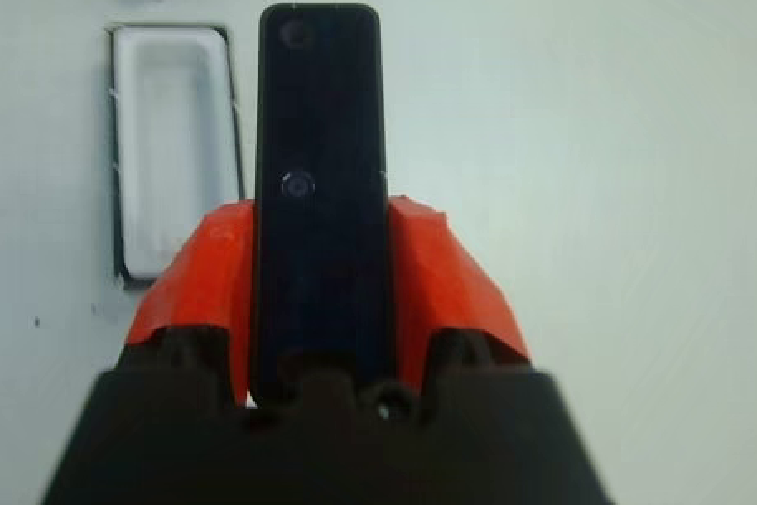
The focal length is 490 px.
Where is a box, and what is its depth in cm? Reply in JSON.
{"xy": [173, 149], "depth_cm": 20.8}
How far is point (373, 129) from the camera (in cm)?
11.1
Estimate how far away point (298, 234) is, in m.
0.106
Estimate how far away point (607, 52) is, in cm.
26.4
